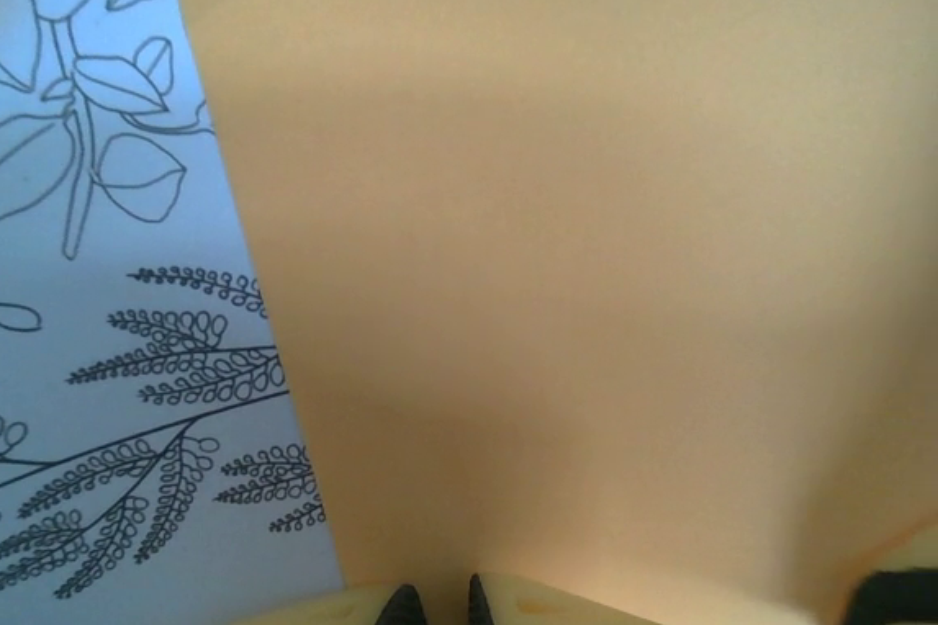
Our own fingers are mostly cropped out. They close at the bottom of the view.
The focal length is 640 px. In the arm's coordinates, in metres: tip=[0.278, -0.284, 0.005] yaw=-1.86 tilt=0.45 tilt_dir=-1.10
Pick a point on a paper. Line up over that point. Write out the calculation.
Paper: at (107, 496)
Going straight down, the gripper lands at: (432, 600)
Gap right in the image ≈ -0.042 m
Gap up in the image ≈ 0.022 m
Image right, in the arm's axes = (cos(yaw), sin(yaw)) = (cos(-1.86), sin(-1.86)) = (-0.285, -0.958)
Image up, in the arm's axes = (-sin(yaw), cos(yaw)) = (0.958, -0.285)
Move = gap right * image right + gap up * image up = -0.042 * (-0.285, -0.958) + 0.022 * (0.958, -0.285) = (0.033, 0.034) m
Goal = tip + move = (0.278, -0.284) + (0.033, 0.034) = (0.311, -0.250) m
Distance to move = sqrt(0.033^2 + 0.034^2) = 0.047 m
Lined up to begin with (within 0.02 m)? 0.047 >= 0.02, so no
